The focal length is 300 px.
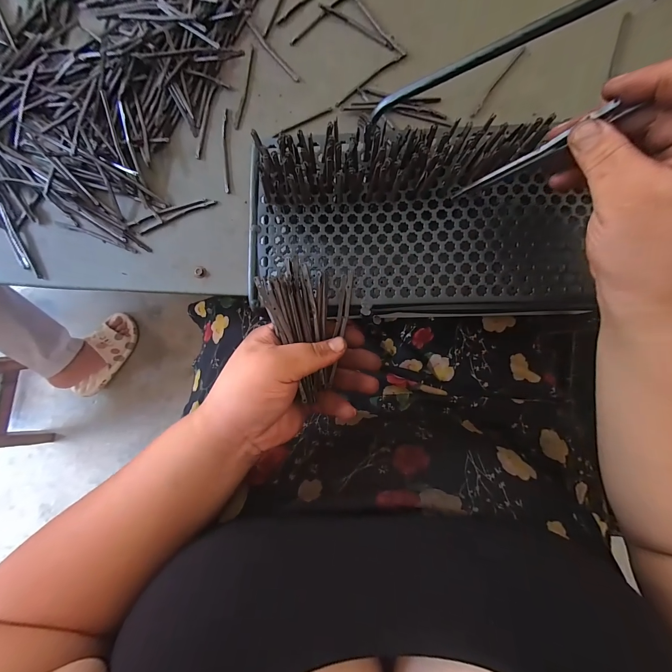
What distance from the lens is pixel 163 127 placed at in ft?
1.122

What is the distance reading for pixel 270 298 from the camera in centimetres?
21.7

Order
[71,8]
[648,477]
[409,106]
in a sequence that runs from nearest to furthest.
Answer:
[648,477] < [409,106] < [71,8]

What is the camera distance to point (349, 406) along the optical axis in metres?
0.228

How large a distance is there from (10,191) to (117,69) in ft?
0.609

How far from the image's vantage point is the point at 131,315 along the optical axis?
853mm

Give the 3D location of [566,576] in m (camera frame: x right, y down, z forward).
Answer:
(0.145, 0.151, 0.187)

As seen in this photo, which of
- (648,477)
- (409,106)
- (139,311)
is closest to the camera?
(648,477)

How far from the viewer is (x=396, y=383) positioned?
33.2 centimetres

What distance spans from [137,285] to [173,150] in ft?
0.531

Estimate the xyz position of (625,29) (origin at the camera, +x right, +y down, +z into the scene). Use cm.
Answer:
(31.5, -33.3, 32.4)

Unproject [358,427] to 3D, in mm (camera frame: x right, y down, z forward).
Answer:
(22, 90, 293)

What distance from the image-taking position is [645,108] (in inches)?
6.15

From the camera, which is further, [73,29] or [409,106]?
[73,29]

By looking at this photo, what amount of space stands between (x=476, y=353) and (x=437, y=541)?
7.85 inches

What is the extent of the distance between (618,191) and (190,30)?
44.2 centimetres

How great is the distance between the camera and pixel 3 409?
0.717m

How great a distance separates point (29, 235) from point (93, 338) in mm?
545

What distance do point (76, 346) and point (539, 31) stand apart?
3.284ft

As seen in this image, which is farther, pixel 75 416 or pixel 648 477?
pixel 75 416

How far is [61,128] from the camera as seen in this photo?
0.340 metres

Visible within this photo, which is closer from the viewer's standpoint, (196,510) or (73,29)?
(196,510)

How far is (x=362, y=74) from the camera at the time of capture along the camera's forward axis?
0.330m
